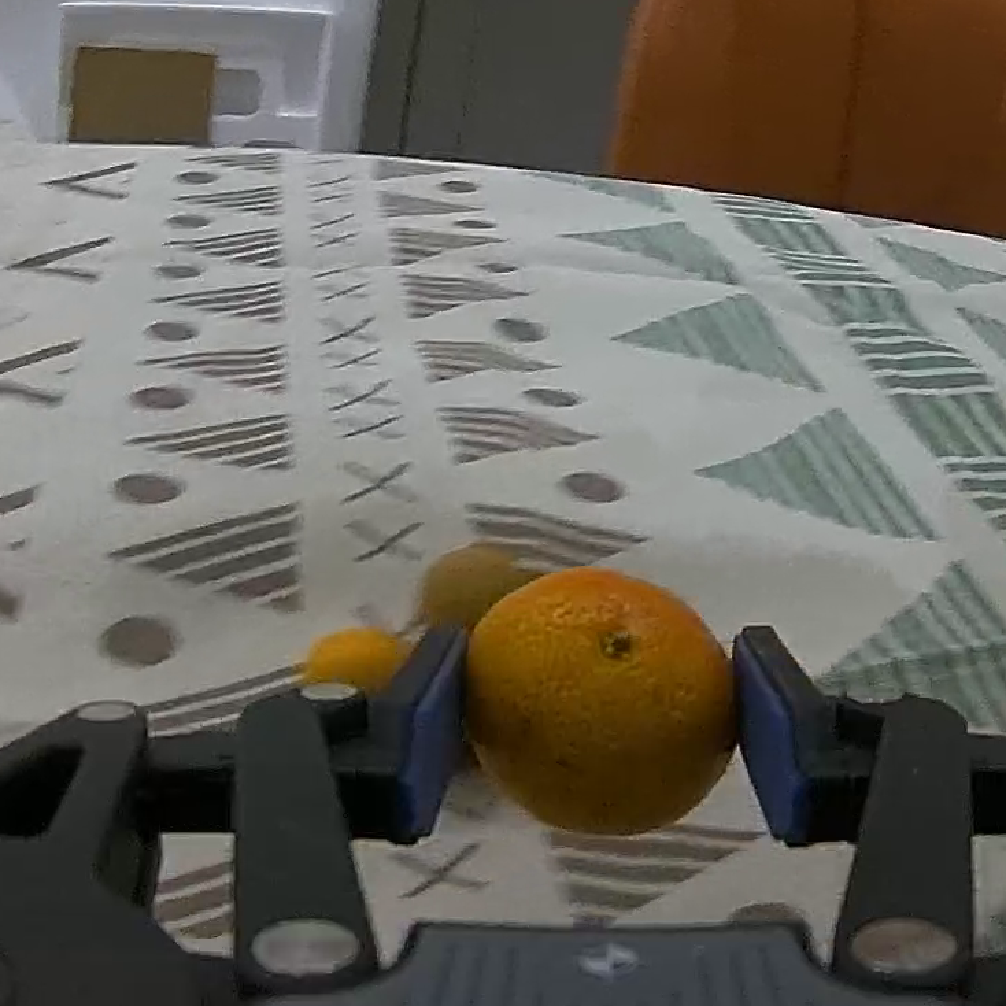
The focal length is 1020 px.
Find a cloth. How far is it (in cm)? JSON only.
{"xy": [18, 435], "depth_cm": 26.0}
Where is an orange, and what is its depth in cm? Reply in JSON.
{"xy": [598, 681], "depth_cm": 12.9}
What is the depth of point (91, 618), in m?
0.217
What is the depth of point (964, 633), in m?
0.276
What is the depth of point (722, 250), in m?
0.467
